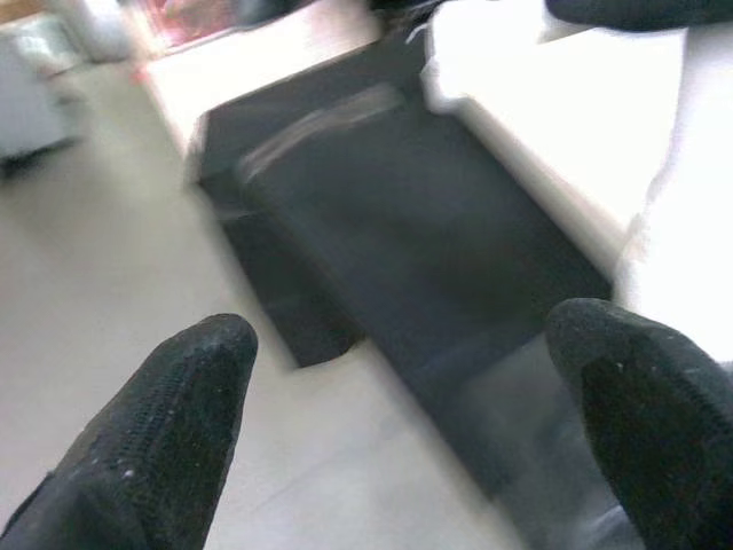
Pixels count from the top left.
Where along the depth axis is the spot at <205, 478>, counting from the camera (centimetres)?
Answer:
7.4cm
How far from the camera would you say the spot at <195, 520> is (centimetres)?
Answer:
7.1cm
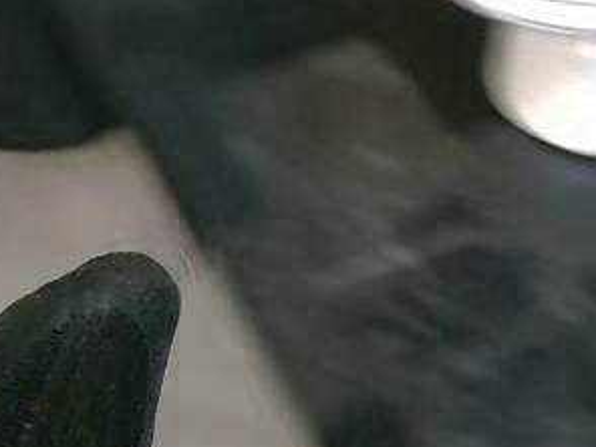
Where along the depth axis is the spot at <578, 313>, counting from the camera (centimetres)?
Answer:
19.2cm
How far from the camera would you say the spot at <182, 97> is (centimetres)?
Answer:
23.4cm
